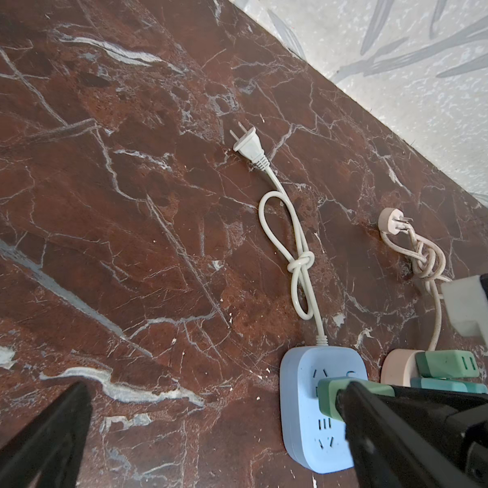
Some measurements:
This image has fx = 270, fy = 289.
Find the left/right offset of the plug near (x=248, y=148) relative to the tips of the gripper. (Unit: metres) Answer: 0.038 metres right
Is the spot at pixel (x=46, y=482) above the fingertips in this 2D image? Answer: No
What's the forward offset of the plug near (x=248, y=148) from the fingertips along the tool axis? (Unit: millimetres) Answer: Approximately 263 millimetres
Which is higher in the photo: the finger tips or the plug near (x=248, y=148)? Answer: The plug near (x=248, y=148)
